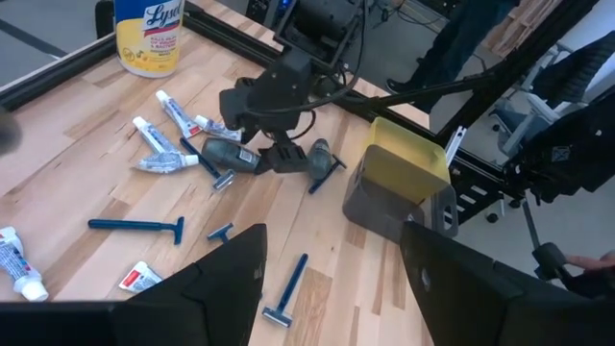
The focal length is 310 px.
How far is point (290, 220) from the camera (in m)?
0.53
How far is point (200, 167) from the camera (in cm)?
52.0
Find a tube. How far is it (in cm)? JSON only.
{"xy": [174, 110], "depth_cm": 54.6}
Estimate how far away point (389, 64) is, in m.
2.98
